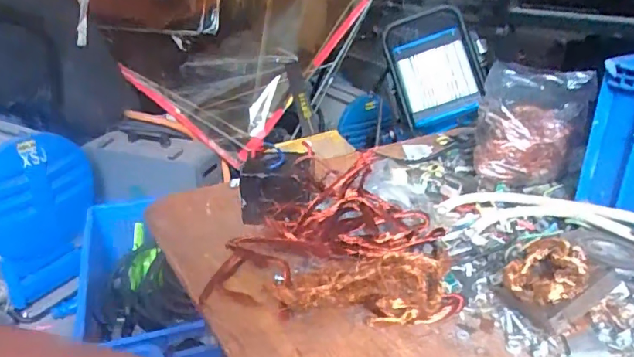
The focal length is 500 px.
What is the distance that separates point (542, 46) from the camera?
1225 millimetres

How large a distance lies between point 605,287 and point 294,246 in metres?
0.281

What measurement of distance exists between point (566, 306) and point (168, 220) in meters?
0.450

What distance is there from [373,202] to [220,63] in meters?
1.150

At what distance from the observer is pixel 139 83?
1604mm

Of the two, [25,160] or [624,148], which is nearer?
[624,148]

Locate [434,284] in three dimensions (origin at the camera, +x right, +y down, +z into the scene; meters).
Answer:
(0.109, 0.099, 0.465)

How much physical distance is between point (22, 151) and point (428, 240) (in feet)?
3.911

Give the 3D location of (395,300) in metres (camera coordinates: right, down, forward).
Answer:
(0.069, 0.108, 0.439)

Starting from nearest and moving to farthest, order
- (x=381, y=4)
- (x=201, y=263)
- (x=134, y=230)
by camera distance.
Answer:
(x=201, y=263) < (x=134, y=230) < (x=381, y=4)

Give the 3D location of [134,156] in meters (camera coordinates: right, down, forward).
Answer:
(-0.611, -0.074, 1.670)

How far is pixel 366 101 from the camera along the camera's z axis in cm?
205.9

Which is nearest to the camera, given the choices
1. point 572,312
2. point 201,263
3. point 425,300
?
point 572,312

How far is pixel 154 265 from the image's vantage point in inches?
50.90

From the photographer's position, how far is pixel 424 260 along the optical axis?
0.439 m

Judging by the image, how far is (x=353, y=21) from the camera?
1707 mm

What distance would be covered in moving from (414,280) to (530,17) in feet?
3.146

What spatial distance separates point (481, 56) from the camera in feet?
4.262

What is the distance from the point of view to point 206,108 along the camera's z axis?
1.656 m

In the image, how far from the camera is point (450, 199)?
61.0cm

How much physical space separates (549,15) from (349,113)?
1018 millimetres

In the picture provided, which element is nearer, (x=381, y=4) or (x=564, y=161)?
(x=564, y=161)

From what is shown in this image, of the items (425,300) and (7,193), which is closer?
(425,300)
